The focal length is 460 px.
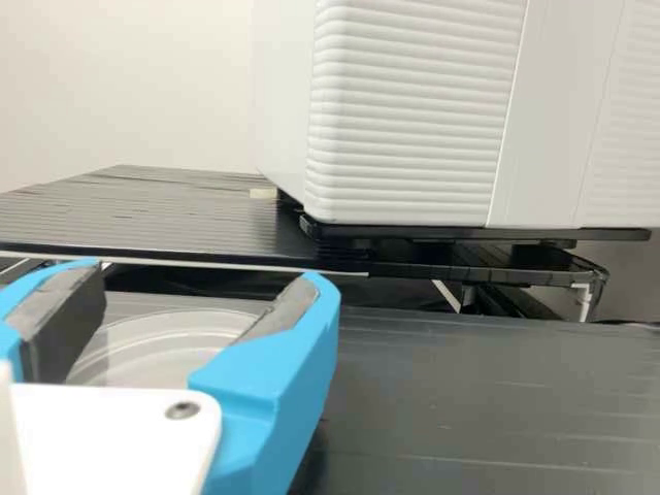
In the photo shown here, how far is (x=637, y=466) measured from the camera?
17.1cm

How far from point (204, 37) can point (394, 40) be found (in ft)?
2.493

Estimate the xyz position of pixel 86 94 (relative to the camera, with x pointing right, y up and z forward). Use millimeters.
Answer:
(-489, 306, 940)

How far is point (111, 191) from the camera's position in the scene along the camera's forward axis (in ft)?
2.008

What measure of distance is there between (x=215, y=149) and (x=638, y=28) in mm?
817

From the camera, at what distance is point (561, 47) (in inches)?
11.59

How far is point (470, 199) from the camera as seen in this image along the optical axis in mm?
320

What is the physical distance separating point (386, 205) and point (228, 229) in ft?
0.696

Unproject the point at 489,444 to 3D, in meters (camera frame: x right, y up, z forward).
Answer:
(0.060, -0.074, 0.175)

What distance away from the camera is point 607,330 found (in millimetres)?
284

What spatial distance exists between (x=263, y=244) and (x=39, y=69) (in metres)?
0.795

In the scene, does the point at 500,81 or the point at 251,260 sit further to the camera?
the point at 251,260

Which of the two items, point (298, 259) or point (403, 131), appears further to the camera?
point (298, 259)

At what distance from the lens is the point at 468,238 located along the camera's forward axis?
34.8 cm

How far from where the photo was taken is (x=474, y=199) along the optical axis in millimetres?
321

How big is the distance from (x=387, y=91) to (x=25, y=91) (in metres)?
0.941

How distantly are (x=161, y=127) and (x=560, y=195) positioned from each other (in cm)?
83.9

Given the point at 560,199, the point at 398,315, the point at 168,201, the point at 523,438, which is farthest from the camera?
the point at 168,201

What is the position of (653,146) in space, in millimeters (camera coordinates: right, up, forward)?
(237, 73, 341)

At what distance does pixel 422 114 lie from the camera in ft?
0.954

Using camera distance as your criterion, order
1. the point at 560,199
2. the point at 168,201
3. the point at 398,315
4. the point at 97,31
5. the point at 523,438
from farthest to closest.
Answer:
the point at 97,31
the point at 168,201
the point at 560,199
the point at 398,315
the point at 523,438

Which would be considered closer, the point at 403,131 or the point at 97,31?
the point at 403,131

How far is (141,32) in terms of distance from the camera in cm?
90.9
